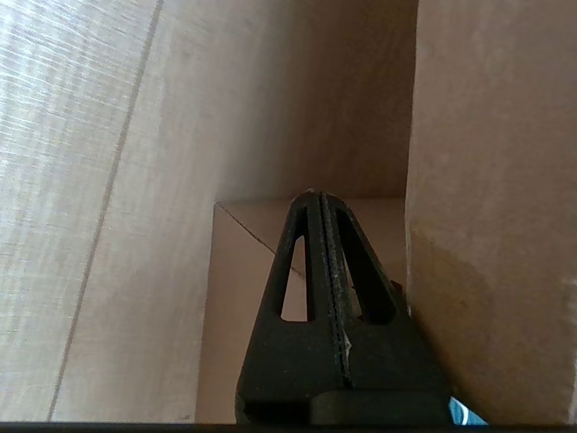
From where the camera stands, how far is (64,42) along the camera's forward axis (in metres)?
0.213

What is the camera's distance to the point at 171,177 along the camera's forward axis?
0.866 feet

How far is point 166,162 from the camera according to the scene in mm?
259

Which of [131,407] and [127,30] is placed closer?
[127,30]

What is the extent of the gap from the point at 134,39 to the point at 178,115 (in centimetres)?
5.0

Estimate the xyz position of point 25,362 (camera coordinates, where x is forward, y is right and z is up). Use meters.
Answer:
(0.243, -0.169, -0.094)

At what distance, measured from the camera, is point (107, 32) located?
8.52 inches

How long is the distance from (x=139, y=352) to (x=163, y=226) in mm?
99

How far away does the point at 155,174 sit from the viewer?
0.257 metres

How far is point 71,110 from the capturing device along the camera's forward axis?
223 millimetres

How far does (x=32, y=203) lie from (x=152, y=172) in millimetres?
71

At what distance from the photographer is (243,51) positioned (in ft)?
0.880

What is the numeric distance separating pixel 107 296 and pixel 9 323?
5.7cm

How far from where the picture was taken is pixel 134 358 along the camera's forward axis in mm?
285

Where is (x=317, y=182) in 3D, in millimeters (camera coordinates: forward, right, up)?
(346, 26, 30)

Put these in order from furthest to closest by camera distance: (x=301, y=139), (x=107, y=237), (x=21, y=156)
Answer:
(x=301, y=139) → (x=107, y=237) → (x=21, y=156)

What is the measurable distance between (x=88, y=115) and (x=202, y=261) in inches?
4.87

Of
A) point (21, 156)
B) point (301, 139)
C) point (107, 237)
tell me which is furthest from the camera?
point (301, 139)

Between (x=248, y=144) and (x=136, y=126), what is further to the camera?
(x=248, y=144)

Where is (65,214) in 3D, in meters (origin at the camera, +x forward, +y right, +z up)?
(0.237, -0.138, 0.001)

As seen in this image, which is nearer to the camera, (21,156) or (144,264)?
(21,156)

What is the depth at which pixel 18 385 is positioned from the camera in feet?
0.801

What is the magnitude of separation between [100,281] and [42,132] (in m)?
0.102
